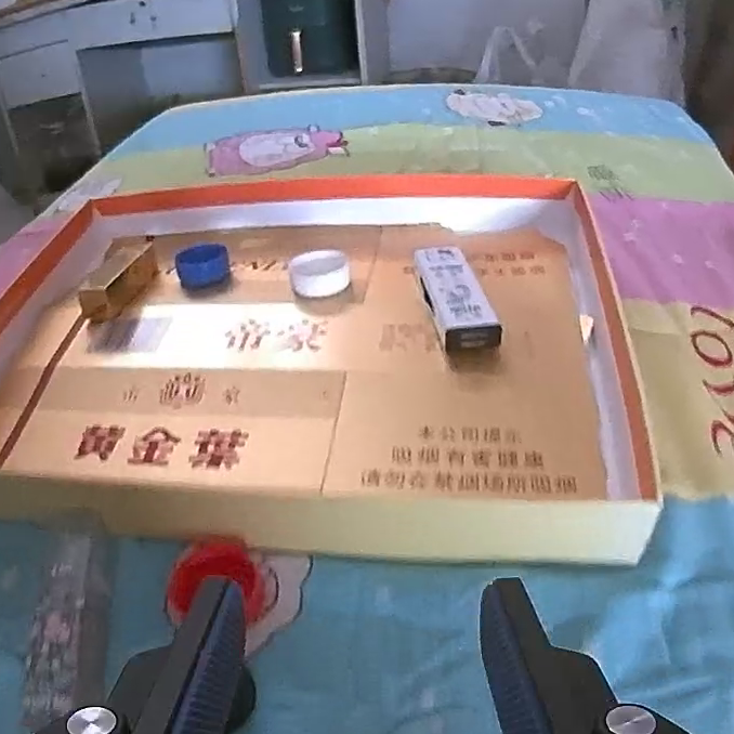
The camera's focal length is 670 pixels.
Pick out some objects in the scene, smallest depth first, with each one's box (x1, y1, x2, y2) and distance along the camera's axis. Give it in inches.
- red bottle cap: [166, 538, 265, 627], 8.3 in
- small white box: [414, 247, 502, 354], 11.0 in
- white bottle cap: [288, 249, 352, 299], 12.6 in
- small gold box: [78, 240, 158, 324], 13.1 in
- blue bottle cap: [174, 244, 231, 290], 13.3 in
- white plastic bag: [474, 18, 567, 88], 46.5 in

